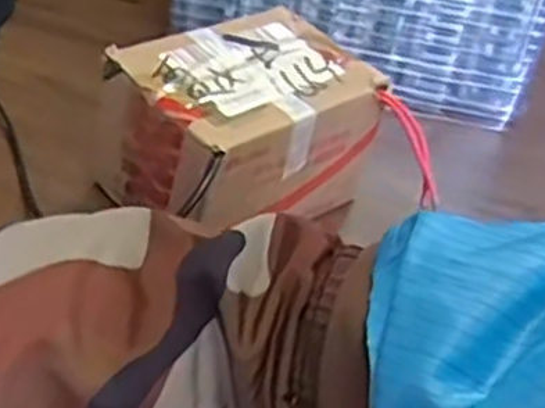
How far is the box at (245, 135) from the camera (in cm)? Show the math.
Edge pixels: (97, 119), (380, 119)
Physical span ≈ 17.2 cm
Apparent span = 380 - 97 = 283 px
Focal length ≈ 890 px
Depth = focal length × physical span / apparent span = 890 × 17.2 / 283 = 54.1 cm
